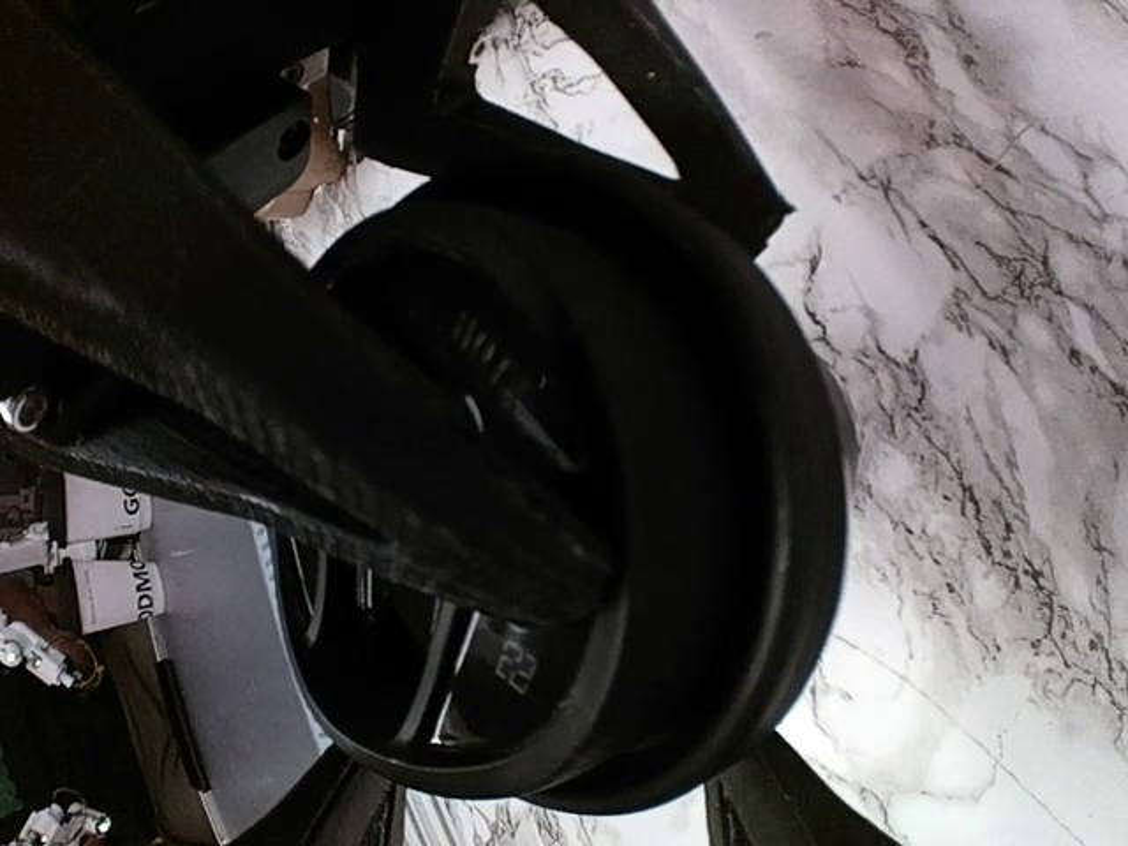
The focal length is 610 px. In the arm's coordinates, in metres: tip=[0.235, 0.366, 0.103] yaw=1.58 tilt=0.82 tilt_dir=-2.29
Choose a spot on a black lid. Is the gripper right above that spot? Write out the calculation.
Black lid: at (705, 441)
Spot straight below the gripper: (750, 605)
Offset right in the image ≈ 0.038 m (measured parallel to the ground, though from here the point appears left of the landing spot)
Offset up in the image ≈ 0.048 m
Image right, in the arm's axes = (cos(yaw), sin(yaw)) = (cos(1.58), sin(1.58)) = (-0.009, 1.000)
Image up, in the arm's axes = (-sin(yaw), cos(yaw)) = (-1.000, -0.009)
Move = offset right * image right + offset up * image up = 0.038 * (-0.009, 1.000) + 0.048 * (-1.000, -0.009) = (-0.048, 0.038) m
Target = tip + move = (0.235, 0.366) + (-0.048, 0.038) = (0.187, 0.404) m
Distance to move = sqrt((-0.048)^2 + 0.038^2) = 0.061 m
Lined up (within 0.02 m)? 0.061 >= 0.02, so no
